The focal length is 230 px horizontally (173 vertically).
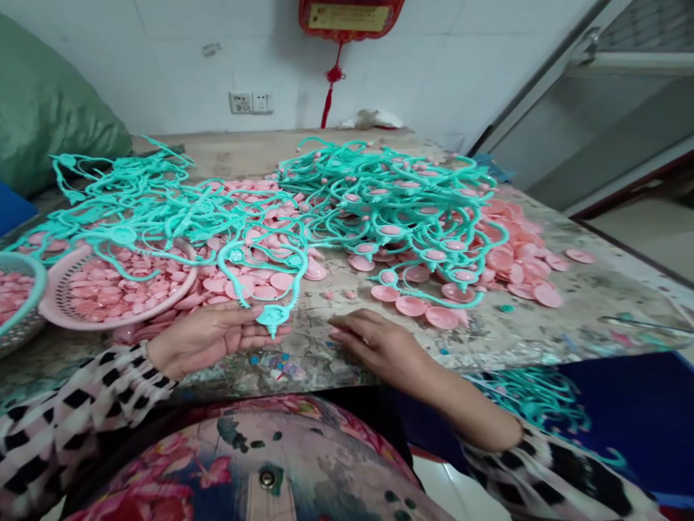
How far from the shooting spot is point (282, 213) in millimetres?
503

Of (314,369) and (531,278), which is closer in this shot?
(314,369)

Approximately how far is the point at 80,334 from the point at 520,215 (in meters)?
0.925

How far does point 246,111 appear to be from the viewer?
2.763ft

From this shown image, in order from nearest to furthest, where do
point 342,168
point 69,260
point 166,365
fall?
point 166,365
point 69,260
point 342,168

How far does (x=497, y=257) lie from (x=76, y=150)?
0.993 metres

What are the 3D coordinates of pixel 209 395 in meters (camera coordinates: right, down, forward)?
(-0.173, 0.236, 0.258)

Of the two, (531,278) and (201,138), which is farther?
(201,138)

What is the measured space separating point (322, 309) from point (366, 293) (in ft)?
0.299

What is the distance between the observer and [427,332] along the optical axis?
415 mm

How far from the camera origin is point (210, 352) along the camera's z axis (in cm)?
20.6

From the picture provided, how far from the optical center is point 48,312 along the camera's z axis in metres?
0.194

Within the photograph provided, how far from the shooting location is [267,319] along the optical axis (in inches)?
9.97

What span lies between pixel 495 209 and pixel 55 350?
0.908 meters

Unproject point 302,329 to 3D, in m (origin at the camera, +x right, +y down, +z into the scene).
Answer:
(-0.070, 0.144, 0.357)

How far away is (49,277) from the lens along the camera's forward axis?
216 millimetres

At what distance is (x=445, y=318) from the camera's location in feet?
1.420

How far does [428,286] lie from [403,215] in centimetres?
17.7

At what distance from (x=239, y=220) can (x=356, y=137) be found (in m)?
0.902

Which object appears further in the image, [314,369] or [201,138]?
[201,138]

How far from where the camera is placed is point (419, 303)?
43.9 cm

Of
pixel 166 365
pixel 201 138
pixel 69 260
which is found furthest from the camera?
pixel 201 138

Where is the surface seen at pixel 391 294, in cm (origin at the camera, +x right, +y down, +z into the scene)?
(6.7, 7.6, 43.1)
